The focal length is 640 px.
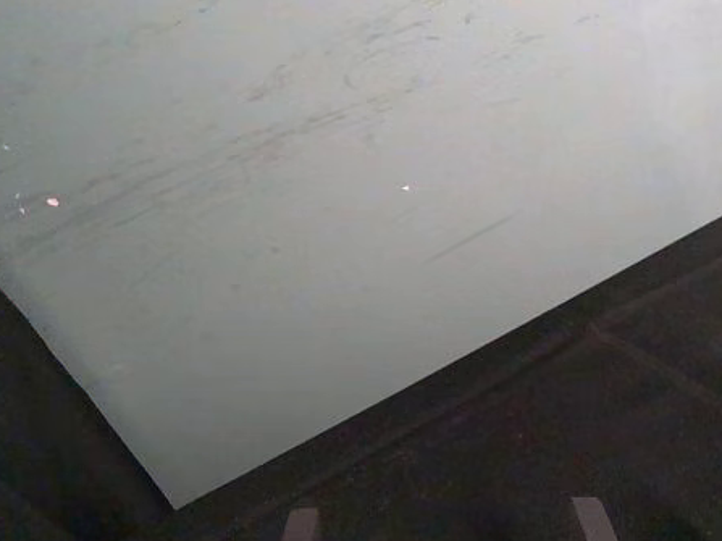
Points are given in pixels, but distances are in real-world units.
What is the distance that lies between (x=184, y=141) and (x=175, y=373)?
0.830 ft

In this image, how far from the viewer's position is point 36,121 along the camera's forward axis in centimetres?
61.7

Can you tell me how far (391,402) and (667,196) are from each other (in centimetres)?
57.3

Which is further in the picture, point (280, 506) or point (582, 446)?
point (280, 506)

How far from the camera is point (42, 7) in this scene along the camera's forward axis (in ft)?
1.94

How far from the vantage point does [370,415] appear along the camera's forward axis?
422 mm

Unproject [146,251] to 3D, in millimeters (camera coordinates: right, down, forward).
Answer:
(-218, -20, 673)

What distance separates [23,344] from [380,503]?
1.395ft

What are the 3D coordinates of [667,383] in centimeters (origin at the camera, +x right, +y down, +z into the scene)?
(16.7, 6.2, 33.2)

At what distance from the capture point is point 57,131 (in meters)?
0.62

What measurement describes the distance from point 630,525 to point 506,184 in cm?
52.4

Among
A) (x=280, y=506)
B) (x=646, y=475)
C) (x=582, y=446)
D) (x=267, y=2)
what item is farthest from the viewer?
(x=267, y=2)

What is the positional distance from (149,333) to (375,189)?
287mm

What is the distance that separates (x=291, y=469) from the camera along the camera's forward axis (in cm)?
41.1

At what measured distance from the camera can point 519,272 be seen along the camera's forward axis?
0.78 metres

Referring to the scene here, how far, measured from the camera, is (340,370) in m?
0.76

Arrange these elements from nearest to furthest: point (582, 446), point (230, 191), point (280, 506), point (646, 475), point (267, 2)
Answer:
point (646, 475), point (582, 446), point (280, 506), point (267, 2), point (230, 191)

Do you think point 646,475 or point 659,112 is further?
point 659,112

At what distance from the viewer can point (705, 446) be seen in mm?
287

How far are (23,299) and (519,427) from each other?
52.7cm

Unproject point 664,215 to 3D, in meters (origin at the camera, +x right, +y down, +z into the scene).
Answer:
(0.405, -0.073, 0.814)

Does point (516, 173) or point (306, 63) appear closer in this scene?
point (306, 63)

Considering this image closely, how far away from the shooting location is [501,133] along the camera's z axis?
72.4cm
